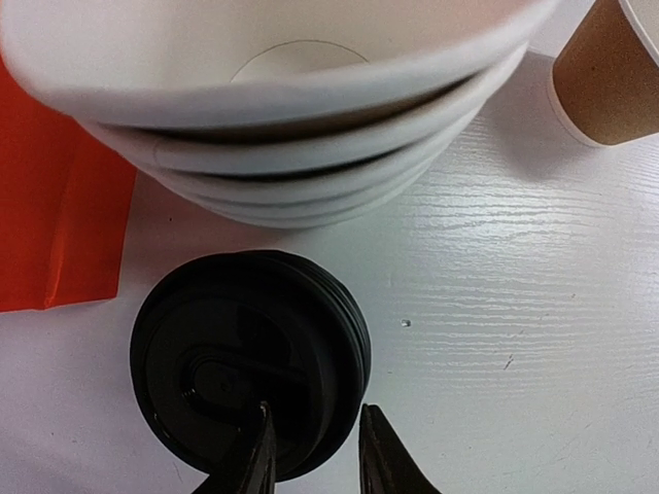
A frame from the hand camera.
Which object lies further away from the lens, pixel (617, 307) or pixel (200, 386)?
pixel (617, 307)
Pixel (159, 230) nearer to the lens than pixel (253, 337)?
no
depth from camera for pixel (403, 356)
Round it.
0.16 metres
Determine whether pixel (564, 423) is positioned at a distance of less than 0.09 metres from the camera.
no
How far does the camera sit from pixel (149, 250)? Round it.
0.17 metres
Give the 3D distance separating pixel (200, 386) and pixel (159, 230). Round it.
0.10 metres
